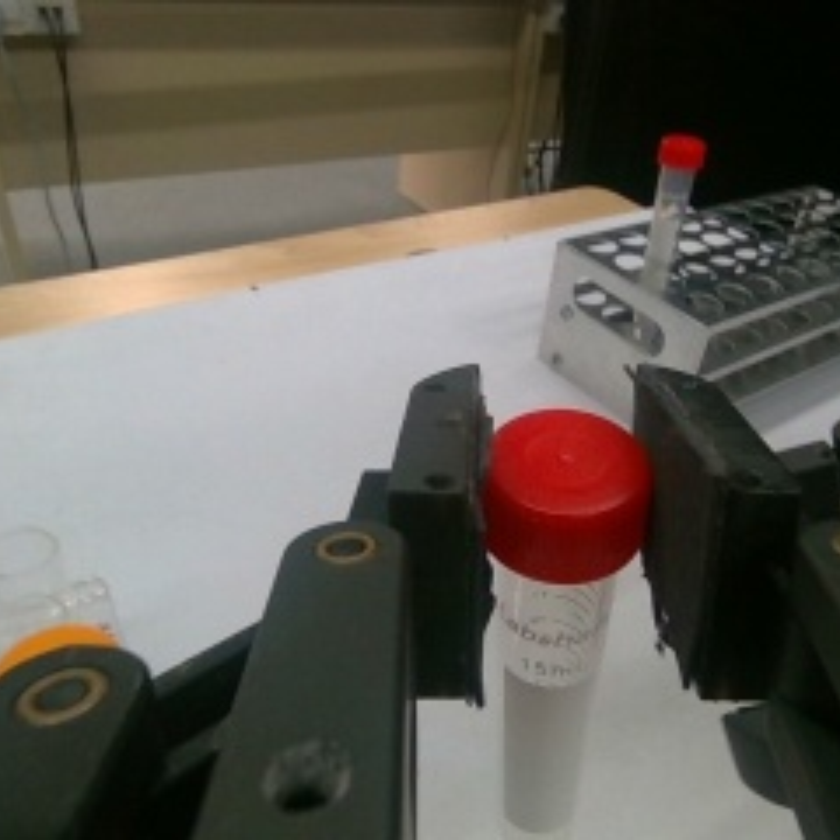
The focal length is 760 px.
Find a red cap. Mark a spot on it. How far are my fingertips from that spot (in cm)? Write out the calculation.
Where the fingertips would meet: at (546, 433), depth ≈ 11.2 cm
Red cap: at (568, 467), depth ≈ 9.4 cm
Ahead = object depth − fingertip depth = 9.4 − 11.2 = -1.8 cm
Right of the fingertips ≈ 0.1 cm
Down from the fingertips ≈ 0.4 cm
Total distance = √(ahead² + right² + down²) = √((-1.8)² + 0.1² + 0.4²) = 1.8 cm
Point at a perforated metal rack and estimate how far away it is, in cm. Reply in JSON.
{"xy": [803, 271], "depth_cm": 40.6}
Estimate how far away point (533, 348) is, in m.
0.456
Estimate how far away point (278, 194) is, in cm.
239.6
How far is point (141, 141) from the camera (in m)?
1.449
